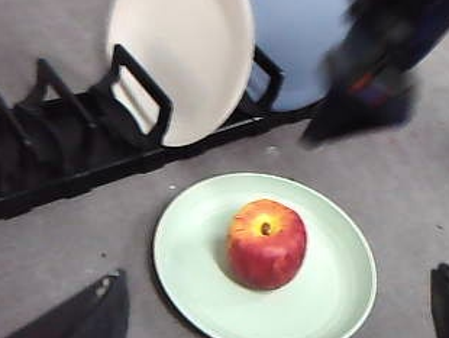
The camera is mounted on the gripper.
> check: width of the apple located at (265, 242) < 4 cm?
No.
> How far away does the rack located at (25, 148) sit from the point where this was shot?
61.1 cm.
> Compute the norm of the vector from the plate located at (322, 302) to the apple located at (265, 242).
8.7 cm.
